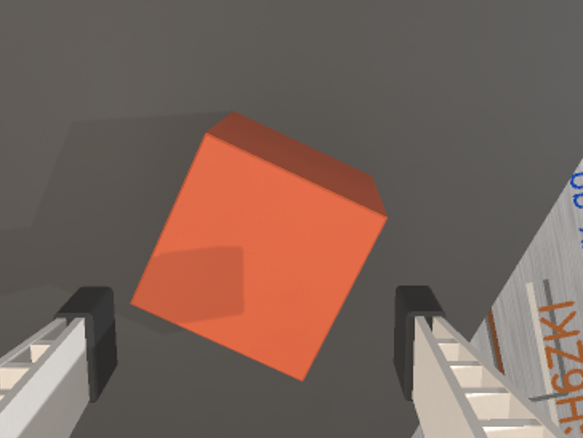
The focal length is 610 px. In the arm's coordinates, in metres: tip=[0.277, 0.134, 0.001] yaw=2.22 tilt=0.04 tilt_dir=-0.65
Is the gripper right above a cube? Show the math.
Cube: at (261, 244)
Going straight down, the gripper lands at: (271, 256)
Gap right in the image ≈ -0.003 m
Gap up in the image ≈ 0.004 m
Image right, in the arm's axes = (cos(yaw), sin(yaw)) = (cos(2.22), sin(2.22)) = (-0.605, 0.797)
Image up, in the arm's axes = (-sin(yaw), cos(yaw)) = (-0.797, -0.605)
Move = gap right × image right + gap up × image up = -0.003 × (-0.605, 0.797) + 0.004 × (-0.797, -0.605) = (-0.001, -0.005) m
New position = tip + move = (0.277, 0.134) + (-0.001, -0.005) = (0.276, 0.129) m
Length of the move = √((-0.001)² + (-0.005)²) = 0.005 m
Lined up (within 0.02 m)? 0.005 < 0.02, so yes
